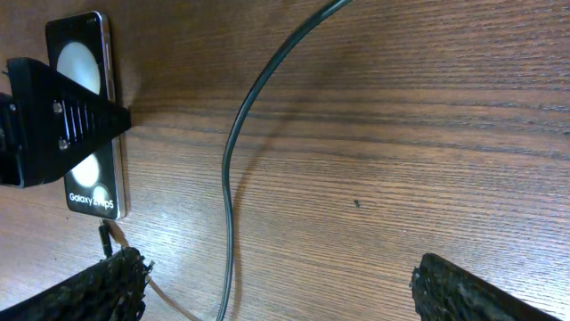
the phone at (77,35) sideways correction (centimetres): left by 16.3
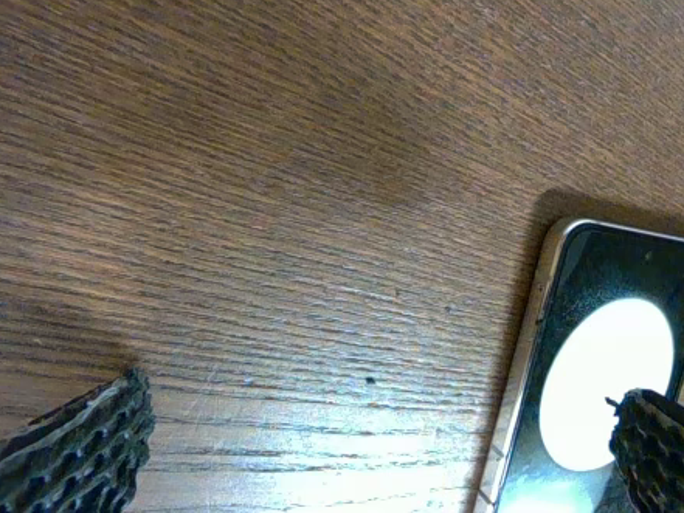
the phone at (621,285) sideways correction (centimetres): right by 6.7
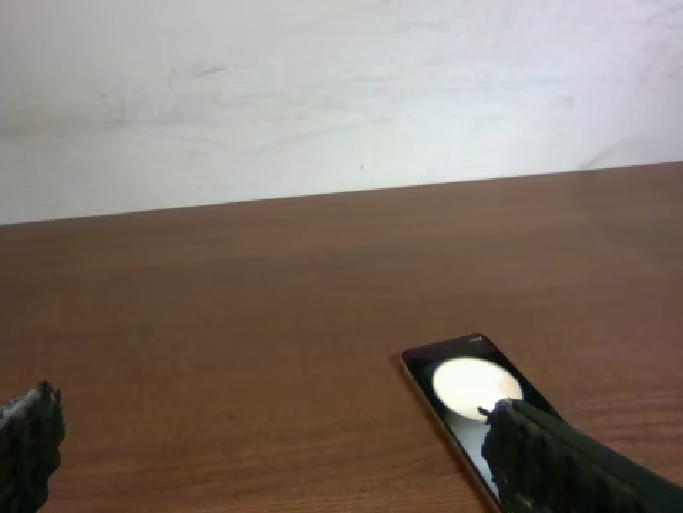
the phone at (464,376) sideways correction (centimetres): right by 12.6
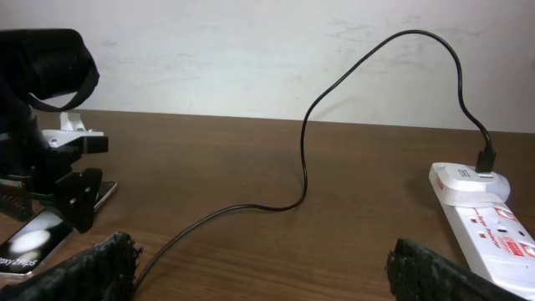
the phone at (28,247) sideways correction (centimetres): left by 27.9
